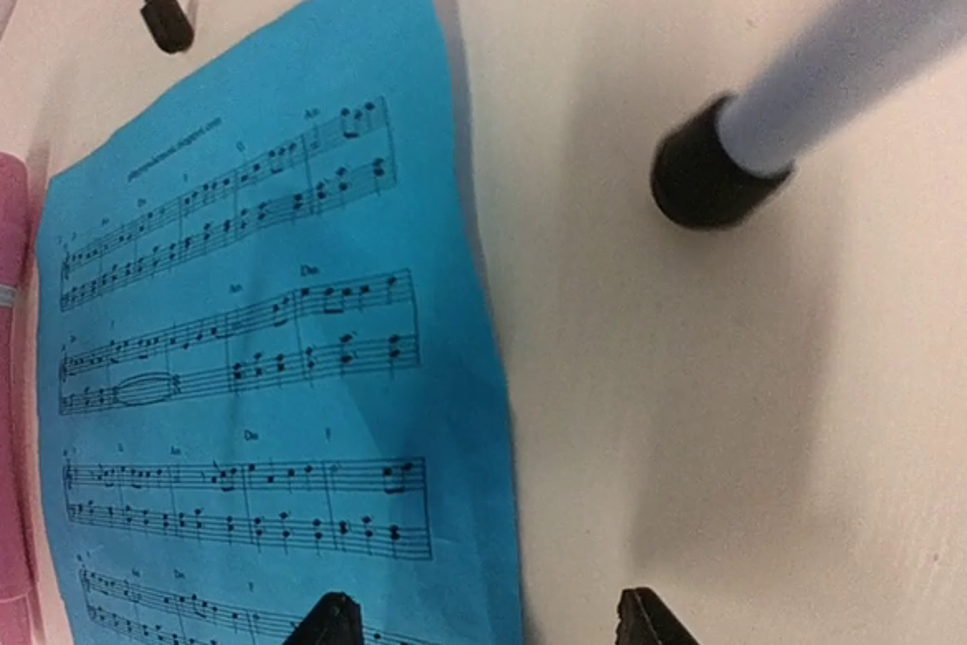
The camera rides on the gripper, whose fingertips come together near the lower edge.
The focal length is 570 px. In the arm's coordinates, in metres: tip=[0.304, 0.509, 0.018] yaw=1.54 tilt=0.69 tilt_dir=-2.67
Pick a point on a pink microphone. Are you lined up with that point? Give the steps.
Pink microphone: pixel (0, 397)
Spot straight below the gripper: (519, 593)
Gap right in the picture ≈ -0.228 m
Gap up in the picture ≈ 0.038 m
Picture right, in the arm's axes = (cos(yaw), sin(yaw)) = (cos(1.54), sin(1.54)) = (0.031, 1.000)
Picture up, in the arm's axes = (-sin(yaw), cos(yaw)) = (-1.000, 0.031)
Move = gap right × picture right + gap up × picture up = -0.228 × (0.031, 1.000) + 0.038 × (-1.000, 0.031) = (-0.045, -0.227) m
Goal = tip + move = (0.304, 0.509) + (-0.045, -0.227) = (0.259, 0.282) m
Distance to move = √((-0.045)² + (-0.227)²) = 0.231 m
Lined up (within 0.02 m)? 0.231 ≥ 0.02, so no
